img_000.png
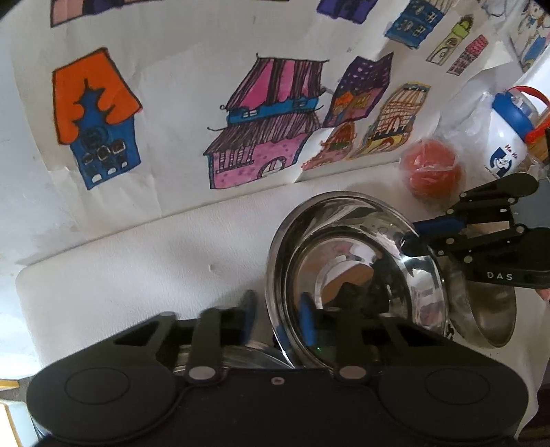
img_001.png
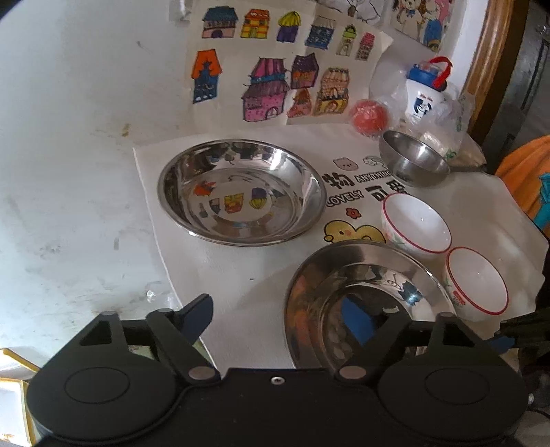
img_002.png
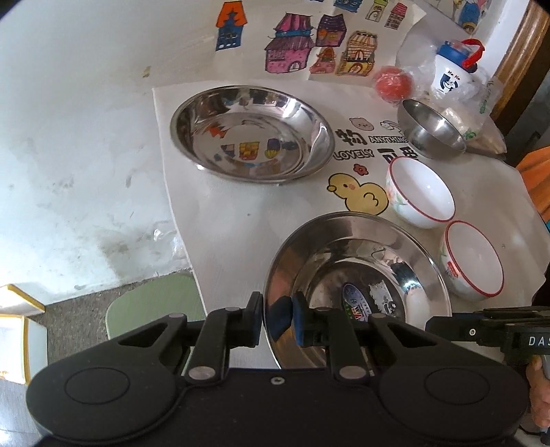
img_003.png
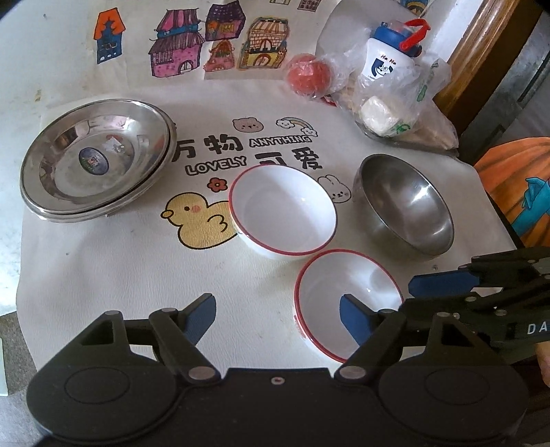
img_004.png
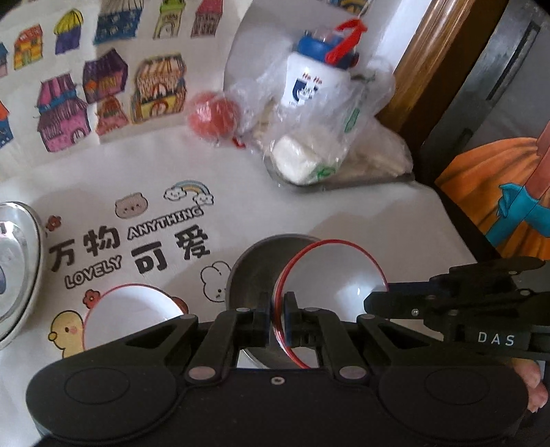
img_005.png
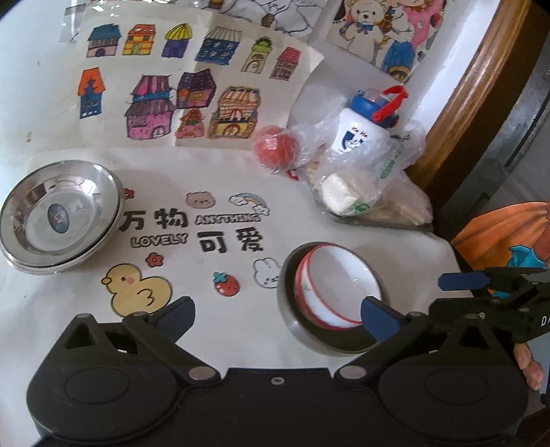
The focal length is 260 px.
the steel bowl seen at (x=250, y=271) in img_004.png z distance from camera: 200mm
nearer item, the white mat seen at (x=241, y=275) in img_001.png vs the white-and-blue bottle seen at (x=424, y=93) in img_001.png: The white mat
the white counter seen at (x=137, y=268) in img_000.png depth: 155mm
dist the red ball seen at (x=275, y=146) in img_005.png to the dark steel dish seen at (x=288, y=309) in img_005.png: 274mm
